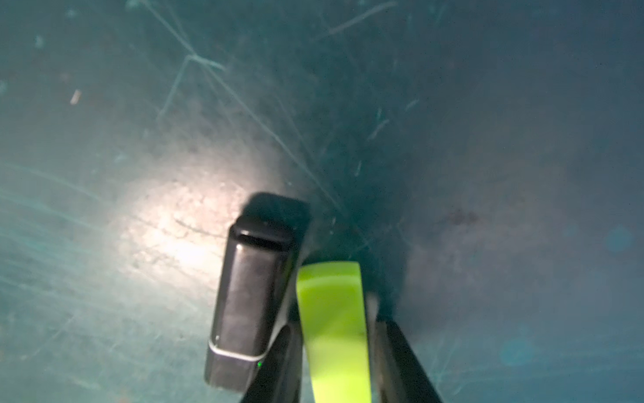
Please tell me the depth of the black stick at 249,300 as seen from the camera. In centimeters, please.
8.4 cm
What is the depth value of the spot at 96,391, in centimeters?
11.4 cm
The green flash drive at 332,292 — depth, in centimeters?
8.3 cm
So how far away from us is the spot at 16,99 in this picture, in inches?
2.8 in
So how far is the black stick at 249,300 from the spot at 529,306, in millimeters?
88 mm
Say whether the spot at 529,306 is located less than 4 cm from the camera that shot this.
No
